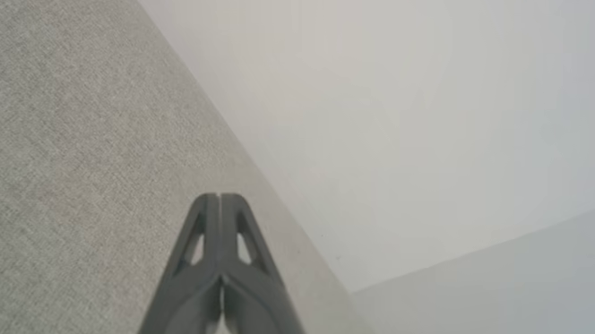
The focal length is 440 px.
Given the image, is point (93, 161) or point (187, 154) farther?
point (187, 154)

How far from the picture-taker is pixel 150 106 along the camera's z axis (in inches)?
11.71

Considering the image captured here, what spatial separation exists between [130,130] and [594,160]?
2.197 feet

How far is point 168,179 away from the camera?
0.276 meters

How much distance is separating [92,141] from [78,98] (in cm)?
2.7

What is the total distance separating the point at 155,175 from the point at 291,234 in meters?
0.186

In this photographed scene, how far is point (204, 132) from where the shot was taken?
1.171 ft

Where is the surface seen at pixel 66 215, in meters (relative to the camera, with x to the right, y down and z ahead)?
(-0.108, 0.023, 0.193)

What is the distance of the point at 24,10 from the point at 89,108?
0.223 ft

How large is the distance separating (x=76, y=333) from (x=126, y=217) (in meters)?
0.067

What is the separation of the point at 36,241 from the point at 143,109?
134 mm

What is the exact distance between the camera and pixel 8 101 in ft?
0.616

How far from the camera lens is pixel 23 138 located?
0.187 meters

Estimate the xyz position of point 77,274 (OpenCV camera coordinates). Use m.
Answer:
(-0.098, 0.049, 0.186)

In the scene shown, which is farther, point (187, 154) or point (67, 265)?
point (187, 154)

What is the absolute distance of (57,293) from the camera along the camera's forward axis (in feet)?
0.572

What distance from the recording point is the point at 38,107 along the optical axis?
0.204m

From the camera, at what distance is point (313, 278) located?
41.4cm

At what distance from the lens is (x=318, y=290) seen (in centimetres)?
41.3

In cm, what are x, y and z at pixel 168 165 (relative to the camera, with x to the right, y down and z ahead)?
(-8.6, -0.1, 28.2)
